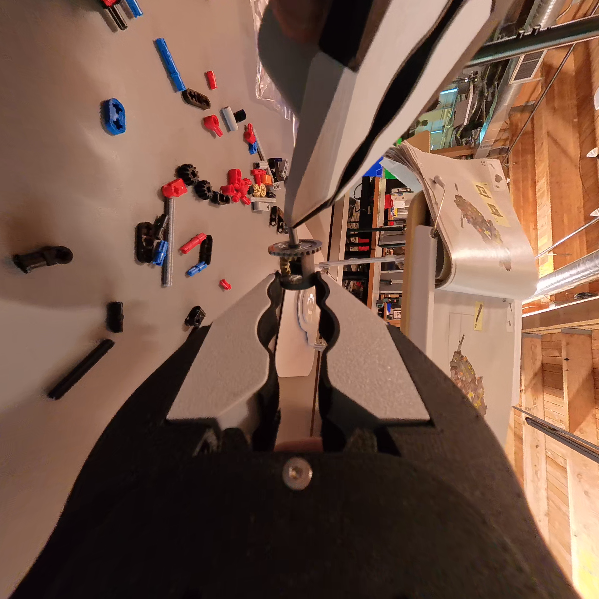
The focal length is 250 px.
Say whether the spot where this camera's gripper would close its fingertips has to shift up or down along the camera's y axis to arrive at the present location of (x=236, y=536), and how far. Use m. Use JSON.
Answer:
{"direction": "down", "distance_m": 0.054}

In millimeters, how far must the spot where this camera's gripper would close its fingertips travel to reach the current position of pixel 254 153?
163

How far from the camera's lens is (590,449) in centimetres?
283.5

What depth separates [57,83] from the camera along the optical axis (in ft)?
0.35

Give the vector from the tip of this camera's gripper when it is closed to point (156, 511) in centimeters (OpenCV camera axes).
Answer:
(-2.6, 5.2, -10.8)

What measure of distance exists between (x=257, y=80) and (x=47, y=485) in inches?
13.06

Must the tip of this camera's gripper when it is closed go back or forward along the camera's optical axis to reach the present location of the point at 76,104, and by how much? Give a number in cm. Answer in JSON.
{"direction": "back", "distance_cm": 4.0}

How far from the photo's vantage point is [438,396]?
0.225ft

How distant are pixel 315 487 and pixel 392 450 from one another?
0.074ft

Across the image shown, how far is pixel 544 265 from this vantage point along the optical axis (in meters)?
3.94

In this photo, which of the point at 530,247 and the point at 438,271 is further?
the point at 530,247

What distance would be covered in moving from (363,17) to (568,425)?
5117 mm

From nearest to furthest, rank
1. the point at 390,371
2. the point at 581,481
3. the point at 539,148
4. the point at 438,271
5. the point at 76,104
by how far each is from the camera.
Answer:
the point at 390,371 → the point at 76,104 → the point at 438,271 → the point at 581,481 → the point at 539,148

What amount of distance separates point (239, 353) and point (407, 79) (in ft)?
0.38

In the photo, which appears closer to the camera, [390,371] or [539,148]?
[390,371]

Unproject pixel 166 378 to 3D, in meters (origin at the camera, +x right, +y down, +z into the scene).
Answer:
(-0.039, 0.023, 0.073)

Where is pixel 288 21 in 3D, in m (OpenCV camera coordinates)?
(-0.003, -0.087, 0.079)

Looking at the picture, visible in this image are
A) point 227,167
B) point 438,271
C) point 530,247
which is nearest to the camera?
point 227,167

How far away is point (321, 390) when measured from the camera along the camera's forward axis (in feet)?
0.26

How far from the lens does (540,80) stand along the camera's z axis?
452.5cm

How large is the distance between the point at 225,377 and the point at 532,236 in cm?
635.7

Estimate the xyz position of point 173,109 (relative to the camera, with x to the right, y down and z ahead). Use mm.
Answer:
(-80, -121, 160)

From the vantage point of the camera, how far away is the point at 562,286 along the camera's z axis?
9.435 feet

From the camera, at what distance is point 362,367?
7.7 centimetres

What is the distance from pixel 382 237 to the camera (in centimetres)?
164.4

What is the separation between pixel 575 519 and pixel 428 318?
534.2 centimetres

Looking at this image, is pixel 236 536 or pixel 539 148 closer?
pixel 236 536
